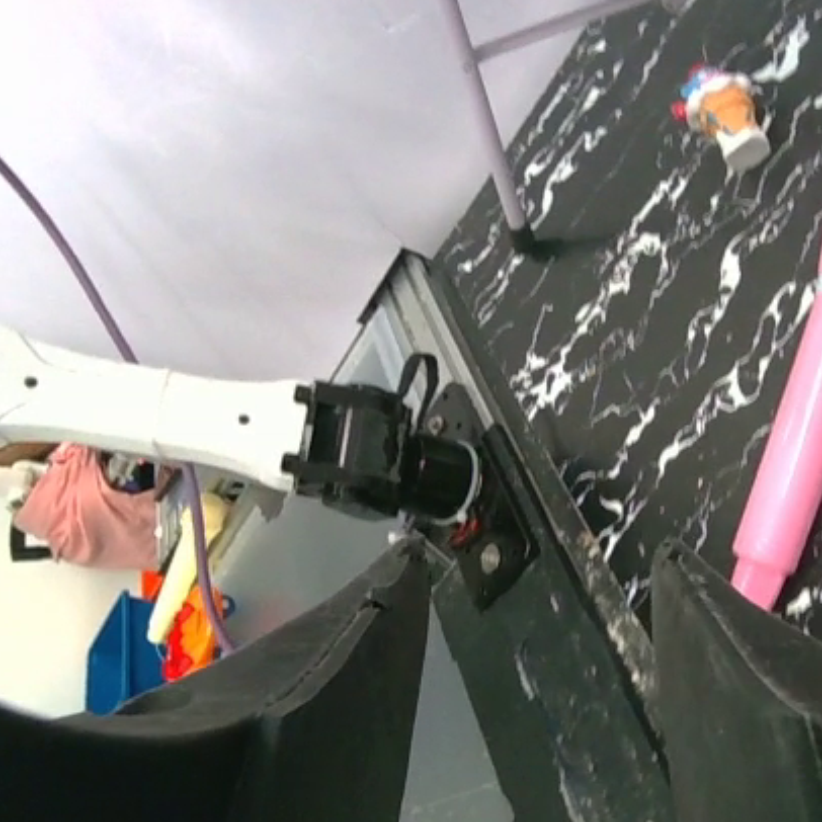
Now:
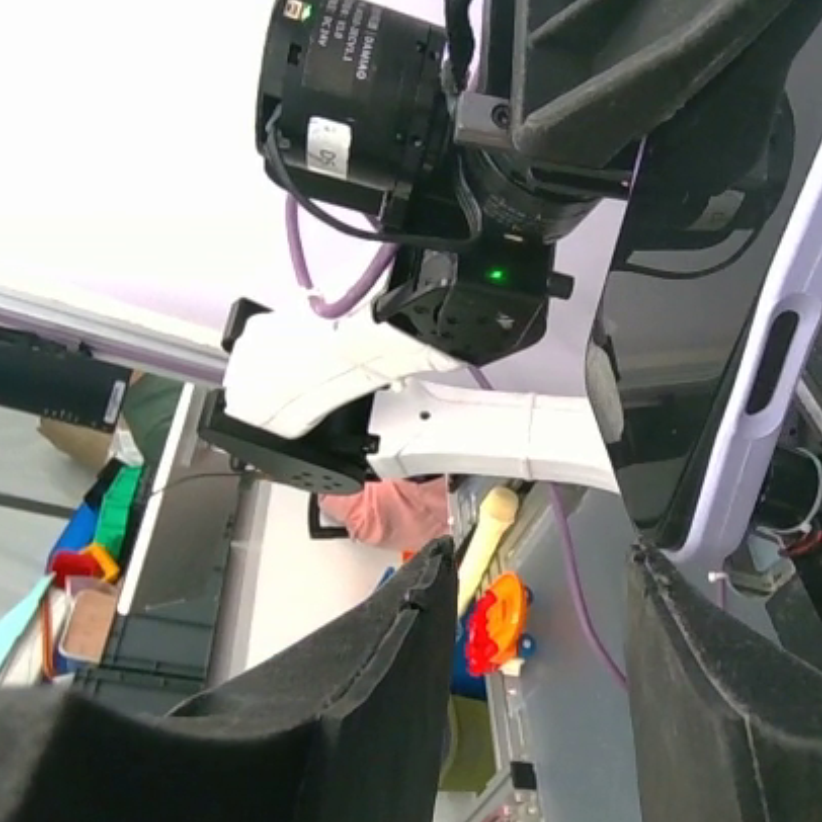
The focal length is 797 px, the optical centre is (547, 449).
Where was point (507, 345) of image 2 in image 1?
moved
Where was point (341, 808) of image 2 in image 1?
on the gripper
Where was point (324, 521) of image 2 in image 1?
[28, 542]
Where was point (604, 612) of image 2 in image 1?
hidden
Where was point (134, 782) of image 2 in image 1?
on the gripper
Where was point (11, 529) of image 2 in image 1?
out of view
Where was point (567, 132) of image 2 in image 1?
moved
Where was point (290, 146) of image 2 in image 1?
moved
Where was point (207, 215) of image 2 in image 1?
out of view
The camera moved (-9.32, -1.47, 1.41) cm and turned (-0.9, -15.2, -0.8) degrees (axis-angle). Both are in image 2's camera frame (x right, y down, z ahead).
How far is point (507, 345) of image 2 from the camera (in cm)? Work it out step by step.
Match in image 1: it moved, so can't triangulate
Depth by eye ≈ 35.1 cm
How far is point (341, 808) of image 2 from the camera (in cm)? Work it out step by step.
Match in image 1: it moves with the camera, so can't triangulate
Depth by eye ≈ 6.5 cm
